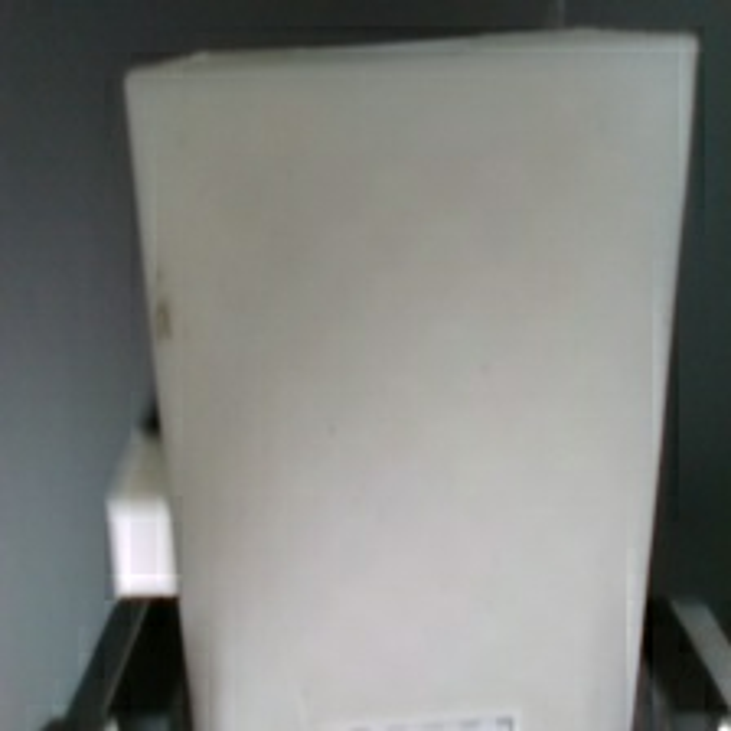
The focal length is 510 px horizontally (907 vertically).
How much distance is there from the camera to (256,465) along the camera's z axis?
0.216 feet

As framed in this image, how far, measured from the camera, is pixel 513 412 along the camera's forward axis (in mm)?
66

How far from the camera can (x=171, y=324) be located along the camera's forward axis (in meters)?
0.06

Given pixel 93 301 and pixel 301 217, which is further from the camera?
pixel 93 301

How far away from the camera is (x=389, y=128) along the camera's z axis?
5.9 cm

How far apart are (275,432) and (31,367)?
6.34 inches

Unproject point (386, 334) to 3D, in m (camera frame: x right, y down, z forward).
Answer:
(0.002, -0.002, 0.063)

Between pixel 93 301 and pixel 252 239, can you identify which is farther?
pixel 93 301

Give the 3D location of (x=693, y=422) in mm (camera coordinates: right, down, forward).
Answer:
(135, 15, 216)

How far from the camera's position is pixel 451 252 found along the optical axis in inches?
2.42

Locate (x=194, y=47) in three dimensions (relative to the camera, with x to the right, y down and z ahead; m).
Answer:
(-0.056, -0.056, 0.164)

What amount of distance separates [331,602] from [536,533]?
0.03 metres

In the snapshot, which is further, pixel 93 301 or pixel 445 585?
pixel 93 301

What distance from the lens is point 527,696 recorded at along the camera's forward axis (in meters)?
0.07

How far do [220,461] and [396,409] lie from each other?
2.3 centimetres

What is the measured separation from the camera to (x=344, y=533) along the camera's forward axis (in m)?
0.07

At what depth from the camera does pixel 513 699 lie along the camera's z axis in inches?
2.88

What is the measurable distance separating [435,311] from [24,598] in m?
0.21

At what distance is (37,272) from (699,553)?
27.7 centimetres

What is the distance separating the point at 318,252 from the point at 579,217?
0.03 metres

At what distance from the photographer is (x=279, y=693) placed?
72mm
